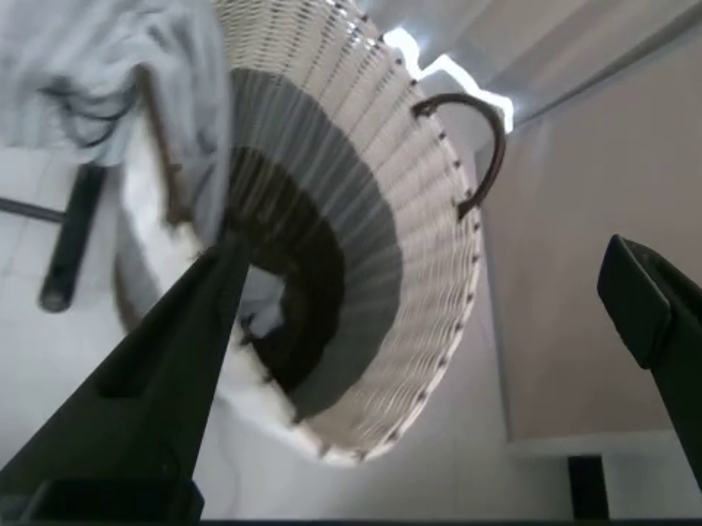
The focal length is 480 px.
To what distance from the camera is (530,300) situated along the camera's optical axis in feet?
3.517

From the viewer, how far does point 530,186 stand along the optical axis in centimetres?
116.0

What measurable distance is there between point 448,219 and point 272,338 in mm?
396

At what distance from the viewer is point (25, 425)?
0.649 meters

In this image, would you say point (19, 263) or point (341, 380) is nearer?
point (341, 380)

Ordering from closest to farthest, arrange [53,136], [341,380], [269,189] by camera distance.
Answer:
[53,136], [341,380], [269,189]

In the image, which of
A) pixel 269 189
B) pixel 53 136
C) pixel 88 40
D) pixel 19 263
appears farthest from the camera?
pixel 269 189

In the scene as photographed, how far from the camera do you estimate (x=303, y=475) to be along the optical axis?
80.9 centimetres

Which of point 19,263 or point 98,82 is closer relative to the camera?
point 98,82

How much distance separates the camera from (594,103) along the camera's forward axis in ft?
3.531

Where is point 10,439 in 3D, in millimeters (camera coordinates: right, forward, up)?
(-432, 638, -225)

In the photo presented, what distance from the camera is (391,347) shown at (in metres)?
0.561

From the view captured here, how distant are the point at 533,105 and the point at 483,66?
210 millimetres

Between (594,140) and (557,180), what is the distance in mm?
117

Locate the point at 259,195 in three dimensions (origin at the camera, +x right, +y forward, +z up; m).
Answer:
(-0.156, 0.837, 0.118)

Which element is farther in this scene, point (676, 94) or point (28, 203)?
point (676, 94)

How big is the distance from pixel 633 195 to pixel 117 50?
95.7 cm

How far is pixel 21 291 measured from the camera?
0.693 m

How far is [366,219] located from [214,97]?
33.4cm

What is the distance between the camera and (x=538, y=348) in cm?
102.7

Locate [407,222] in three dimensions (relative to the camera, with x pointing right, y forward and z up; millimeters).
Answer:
(74, 617, 53)

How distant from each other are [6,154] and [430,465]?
894 mm

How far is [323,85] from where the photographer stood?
0.645 m
